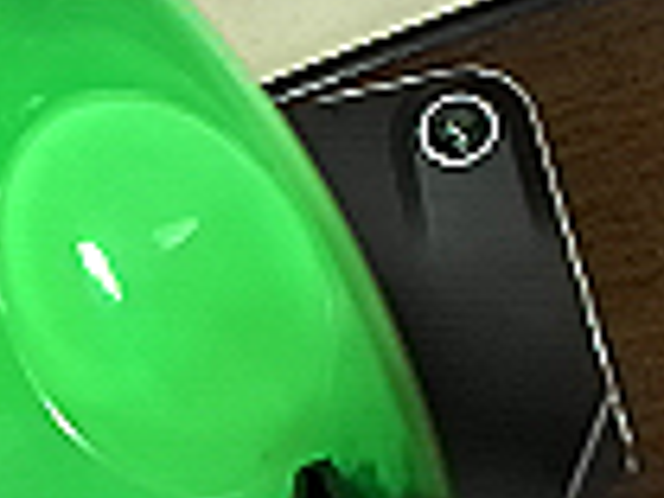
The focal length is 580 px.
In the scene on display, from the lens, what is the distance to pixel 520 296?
414 millimetres

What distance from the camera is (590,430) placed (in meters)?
0.388

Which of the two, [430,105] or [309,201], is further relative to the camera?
[430,105]

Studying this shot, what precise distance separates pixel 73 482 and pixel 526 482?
0.305 m

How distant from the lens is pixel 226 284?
0.152m

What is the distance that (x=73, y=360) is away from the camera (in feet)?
0.558

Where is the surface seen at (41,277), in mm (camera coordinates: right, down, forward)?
(-89, 9, 167)

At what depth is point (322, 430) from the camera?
0.483ft

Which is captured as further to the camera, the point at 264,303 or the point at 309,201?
the point at 264,303

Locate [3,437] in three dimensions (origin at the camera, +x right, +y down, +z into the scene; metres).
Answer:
(-0.101, 0.058, 0.167)

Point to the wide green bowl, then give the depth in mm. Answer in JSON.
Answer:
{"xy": [41, 258], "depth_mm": 167}

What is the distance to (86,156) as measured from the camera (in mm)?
161

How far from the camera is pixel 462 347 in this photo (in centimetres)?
41.3

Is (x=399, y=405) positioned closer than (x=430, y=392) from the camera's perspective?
Yes

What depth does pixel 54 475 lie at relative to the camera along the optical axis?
6.61 inches

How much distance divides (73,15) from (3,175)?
66mm

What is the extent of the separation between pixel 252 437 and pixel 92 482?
5.6 cm
